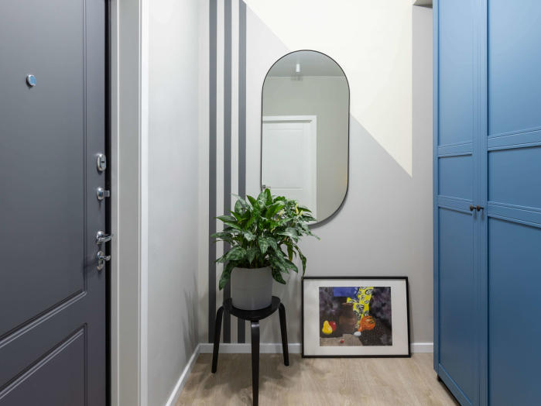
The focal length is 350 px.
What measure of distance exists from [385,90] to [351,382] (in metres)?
1.85

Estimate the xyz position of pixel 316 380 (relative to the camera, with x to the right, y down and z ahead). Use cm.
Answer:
(27, 104, 206)

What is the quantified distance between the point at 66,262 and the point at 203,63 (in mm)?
1704

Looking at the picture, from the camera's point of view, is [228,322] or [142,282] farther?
[228,322]

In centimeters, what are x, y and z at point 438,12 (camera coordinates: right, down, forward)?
(94, -107, 196)

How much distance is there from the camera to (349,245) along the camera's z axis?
241 cm

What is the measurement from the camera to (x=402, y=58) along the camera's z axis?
7.70 ft

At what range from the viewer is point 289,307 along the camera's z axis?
2419 millimetres

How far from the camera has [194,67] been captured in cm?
227

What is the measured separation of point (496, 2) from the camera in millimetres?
1440

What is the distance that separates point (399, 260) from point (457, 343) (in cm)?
70

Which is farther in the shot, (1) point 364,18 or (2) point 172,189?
(1) point 364,18

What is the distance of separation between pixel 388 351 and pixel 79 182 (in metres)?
2.10

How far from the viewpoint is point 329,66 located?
236 cm

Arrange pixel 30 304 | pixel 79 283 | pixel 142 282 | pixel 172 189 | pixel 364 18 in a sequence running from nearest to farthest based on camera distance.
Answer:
pixel 30 304 < pixel 79 283 < pixel 142 282 < pixel 172 189 < pixel 364 18

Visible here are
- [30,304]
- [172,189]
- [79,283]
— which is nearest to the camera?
[30,304]

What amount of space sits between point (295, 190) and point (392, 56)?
111 cm

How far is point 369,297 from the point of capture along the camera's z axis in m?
2.37

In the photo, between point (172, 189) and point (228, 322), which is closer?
point (172, 189)

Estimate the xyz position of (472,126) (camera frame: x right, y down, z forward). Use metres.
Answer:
(0.95, -0.36, 1.62)

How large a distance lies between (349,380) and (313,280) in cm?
64

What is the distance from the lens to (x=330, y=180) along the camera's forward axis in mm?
2384

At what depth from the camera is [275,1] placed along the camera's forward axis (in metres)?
2.36
